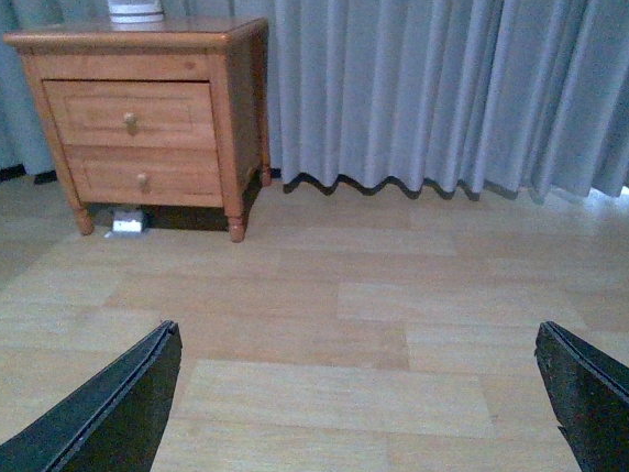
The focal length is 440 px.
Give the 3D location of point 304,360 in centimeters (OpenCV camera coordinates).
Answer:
(-1.9, 23.2, 81.6)

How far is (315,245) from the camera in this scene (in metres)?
1.150

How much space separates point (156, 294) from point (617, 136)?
1.246m

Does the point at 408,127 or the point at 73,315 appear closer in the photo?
the point at 73,315

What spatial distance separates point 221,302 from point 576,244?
921 millimetres

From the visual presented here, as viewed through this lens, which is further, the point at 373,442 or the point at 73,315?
the point at 73,315

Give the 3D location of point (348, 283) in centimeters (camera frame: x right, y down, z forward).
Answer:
(7.8, 11.0, 102.0)

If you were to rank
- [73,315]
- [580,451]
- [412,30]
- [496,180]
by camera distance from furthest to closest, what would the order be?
[496,180] → [412,30] → [73,315] → [580,451]

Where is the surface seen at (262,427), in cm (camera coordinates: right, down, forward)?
(-8.3, 30.4, 69.1)

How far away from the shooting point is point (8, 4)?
117.8cm

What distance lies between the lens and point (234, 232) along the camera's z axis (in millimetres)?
1115

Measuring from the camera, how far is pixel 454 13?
1064 millimetres

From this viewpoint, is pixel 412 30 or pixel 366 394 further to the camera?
pixel 412 30

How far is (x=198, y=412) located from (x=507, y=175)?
1.040m

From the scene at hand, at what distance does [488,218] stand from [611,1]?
58.6 centimetres

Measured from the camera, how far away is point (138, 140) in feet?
3.246

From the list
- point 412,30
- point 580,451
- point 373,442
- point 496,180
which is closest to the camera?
point 580,451

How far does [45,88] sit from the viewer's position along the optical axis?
0.951 meters

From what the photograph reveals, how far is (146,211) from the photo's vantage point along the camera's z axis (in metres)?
1.291

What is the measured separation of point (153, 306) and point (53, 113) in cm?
48.5

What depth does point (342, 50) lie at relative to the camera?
112.2cm

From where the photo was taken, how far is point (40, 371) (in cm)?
79.1

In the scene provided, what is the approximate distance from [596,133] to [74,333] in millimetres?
1338
